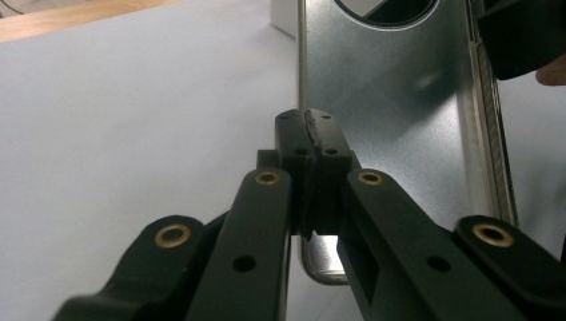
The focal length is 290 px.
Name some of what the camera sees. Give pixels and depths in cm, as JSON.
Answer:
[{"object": "cover", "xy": [393, 100], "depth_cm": 15.7}]

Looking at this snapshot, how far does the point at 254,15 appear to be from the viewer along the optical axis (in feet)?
1.39

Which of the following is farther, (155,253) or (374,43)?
(374,43)

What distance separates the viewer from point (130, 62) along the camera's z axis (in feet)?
1.00

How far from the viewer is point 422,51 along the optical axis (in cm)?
16.7

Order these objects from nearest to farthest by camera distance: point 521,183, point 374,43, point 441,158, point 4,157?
point 441,158 → point 374,43 → point 4,157 → point 521,183

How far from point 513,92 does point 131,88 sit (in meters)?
0.46

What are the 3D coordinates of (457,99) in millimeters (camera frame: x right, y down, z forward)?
(97, -34, 160)

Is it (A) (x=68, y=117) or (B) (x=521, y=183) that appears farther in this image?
(B) (x=521, y=183)

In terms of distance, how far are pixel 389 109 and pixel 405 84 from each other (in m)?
0.02

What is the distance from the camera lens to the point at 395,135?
15.0 centimetres

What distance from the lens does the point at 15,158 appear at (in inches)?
8.34

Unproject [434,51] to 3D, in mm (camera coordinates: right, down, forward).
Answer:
(88, -64, 168)

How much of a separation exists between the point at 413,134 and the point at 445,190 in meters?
0.03

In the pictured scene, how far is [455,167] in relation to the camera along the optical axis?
145 mm

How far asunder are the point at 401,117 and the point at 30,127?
278 millimetres

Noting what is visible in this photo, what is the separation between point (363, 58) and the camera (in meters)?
0.17

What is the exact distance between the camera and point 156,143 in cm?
23.9
